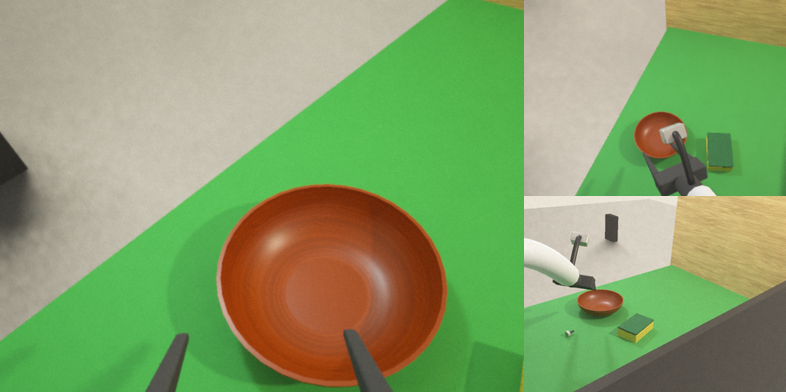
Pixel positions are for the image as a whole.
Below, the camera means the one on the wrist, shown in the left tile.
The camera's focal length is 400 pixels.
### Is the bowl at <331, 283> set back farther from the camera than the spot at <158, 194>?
No.

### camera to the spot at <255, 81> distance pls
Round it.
1.70 m.

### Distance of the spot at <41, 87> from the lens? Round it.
1.82 m.

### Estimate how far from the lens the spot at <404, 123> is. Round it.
0.46 m.

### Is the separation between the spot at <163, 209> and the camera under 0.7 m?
No.

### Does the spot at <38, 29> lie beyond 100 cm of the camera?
Yes.

